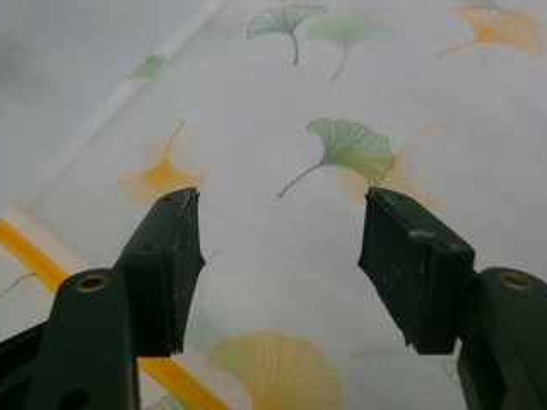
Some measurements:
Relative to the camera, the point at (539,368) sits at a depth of 2 in.
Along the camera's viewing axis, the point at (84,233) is 8 in out.
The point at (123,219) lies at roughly 8 in from the camera.
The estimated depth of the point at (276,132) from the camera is 8 in.
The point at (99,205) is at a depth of 8 in.
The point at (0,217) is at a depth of 9 in.
